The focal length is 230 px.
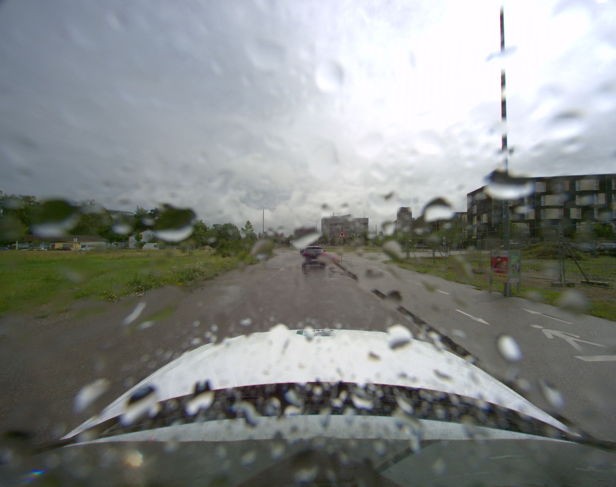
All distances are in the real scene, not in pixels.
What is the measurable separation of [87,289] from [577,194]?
78.3m

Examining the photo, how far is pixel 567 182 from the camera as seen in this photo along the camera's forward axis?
50161mm

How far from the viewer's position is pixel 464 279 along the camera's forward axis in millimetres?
9138

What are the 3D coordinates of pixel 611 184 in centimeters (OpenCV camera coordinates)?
(6330, -1196, 4870)

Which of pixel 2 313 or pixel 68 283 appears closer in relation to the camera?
pixel 2 313

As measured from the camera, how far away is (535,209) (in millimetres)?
51156

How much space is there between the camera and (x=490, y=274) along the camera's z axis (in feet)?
21.9

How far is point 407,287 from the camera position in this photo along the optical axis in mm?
7592

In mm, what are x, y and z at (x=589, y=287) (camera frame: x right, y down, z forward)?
(8563, 1397, 7127)

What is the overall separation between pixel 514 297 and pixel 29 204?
125 metres

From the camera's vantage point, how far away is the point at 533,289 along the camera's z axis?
678 cm

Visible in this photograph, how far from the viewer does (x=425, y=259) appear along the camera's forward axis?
866 inches

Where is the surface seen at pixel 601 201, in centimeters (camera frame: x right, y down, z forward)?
(6151, -862, 4901)

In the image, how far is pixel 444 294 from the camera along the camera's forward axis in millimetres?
6551

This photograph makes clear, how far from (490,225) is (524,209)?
7035 millimetres

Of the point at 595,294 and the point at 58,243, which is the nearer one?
the point at 595,294

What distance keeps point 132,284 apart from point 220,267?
6480 mm

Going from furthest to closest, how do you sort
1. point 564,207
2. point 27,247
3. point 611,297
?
point 27,247 > point 564,207 > point 611,297

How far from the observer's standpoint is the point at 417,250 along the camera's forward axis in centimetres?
4795

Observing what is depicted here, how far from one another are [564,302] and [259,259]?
75.0 ft

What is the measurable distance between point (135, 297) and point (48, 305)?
1.86 metres

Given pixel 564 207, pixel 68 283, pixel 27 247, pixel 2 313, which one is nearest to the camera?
pixel 2 313

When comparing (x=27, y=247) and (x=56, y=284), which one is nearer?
(x=56, y=284)
